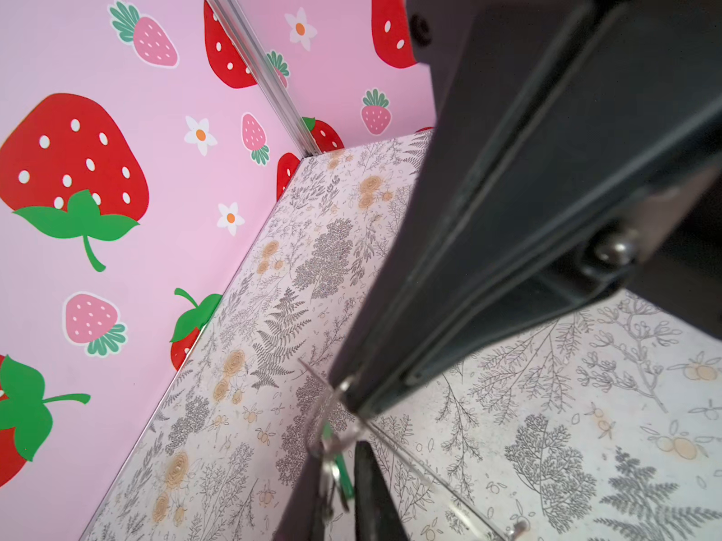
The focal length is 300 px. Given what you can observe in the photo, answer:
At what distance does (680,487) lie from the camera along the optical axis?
0.699 feet

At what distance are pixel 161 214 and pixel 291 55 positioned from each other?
390mm

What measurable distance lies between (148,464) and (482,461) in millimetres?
453

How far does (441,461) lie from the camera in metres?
0.274

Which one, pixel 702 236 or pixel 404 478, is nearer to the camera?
pixel 702 236

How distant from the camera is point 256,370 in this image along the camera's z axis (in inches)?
16.75

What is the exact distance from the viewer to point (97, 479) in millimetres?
424

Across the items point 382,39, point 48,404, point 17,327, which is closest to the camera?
point 17,327

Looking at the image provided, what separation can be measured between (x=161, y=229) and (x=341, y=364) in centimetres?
56.0

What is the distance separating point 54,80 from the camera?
0.387 metres

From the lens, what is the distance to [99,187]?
0.430m

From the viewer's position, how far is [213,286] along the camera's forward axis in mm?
582

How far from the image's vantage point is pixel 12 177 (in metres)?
0.355

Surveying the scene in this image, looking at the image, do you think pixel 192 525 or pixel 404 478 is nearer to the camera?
pixel 404 478

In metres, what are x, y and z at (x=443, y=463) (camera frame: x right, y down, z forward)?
(0.074, 0.164, 0.273)

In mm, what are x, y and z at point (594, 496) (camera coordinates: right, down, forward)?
(170, 155, 225)

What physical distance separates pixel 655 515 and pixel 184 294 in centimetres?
62.5
